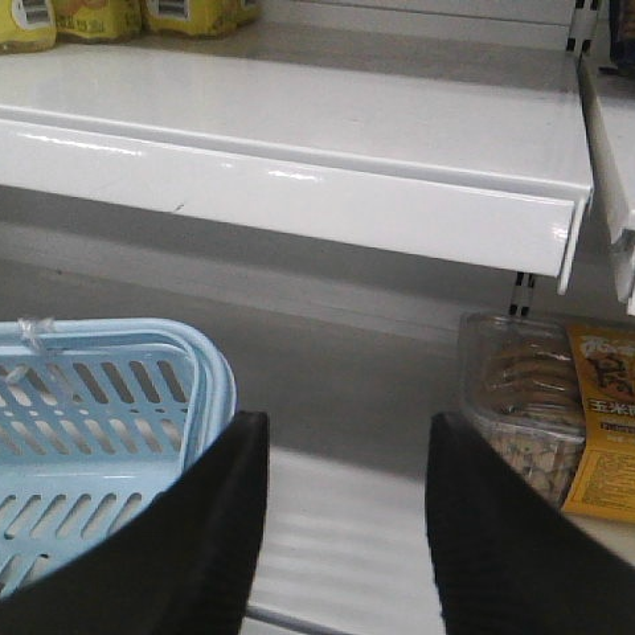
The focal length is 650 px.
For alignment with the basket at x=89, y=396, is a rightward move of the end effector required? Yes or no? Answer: no
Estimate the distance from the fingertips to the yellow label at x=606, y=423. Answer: approximately 36.7 cm
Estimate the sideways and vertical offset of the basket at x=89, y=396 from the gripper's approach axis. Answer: 16.6 cm to the left / 14.0 cm down
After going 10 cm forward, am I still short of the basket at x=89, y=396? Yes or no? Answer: yes
